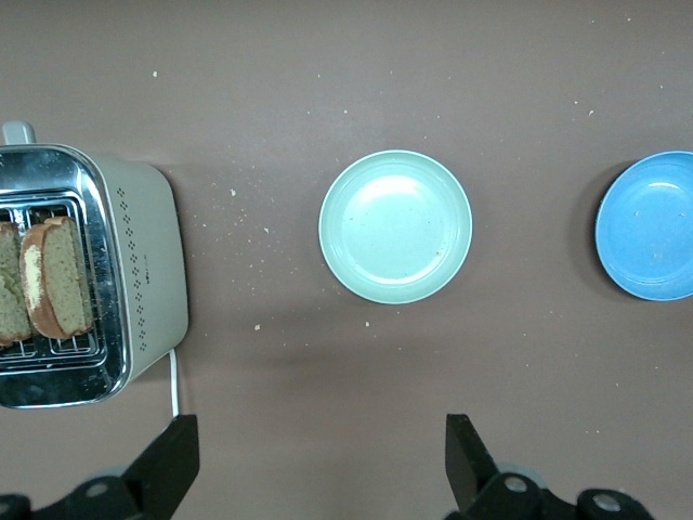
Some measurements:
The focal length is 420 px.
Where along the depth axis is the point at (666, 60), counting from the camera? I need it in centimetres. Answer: 54.7
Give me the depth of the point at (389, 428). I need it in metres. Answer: 0.605
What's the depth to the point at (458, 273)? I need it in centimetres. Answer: 57.8
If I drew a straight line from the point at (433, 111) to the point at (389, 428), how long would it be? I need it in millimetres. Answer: 444
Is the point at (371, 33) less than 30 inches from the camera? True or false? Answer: true
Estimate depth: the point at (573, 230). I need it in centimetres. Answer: 57.3
